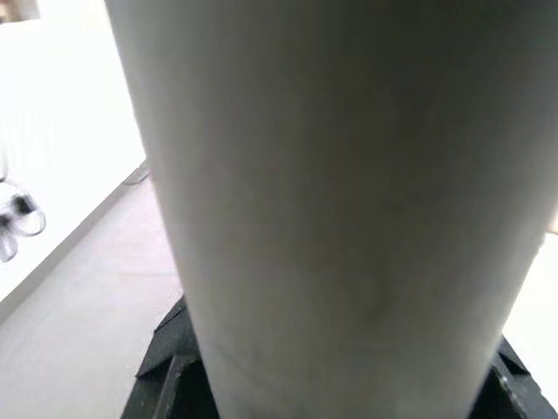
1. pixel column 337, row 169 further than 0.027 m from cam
yes
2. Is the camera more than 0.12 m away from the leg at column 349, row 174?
no
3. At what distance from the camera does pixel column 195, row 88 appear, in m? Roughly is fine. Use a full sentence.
The depth of pixel column 195, row 88 is 0.05 m.
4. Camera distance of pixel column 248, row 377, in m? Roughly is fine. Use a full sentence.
Seen from the camera, pixel column 248, row 377 lies at a depth of 0.07 m.
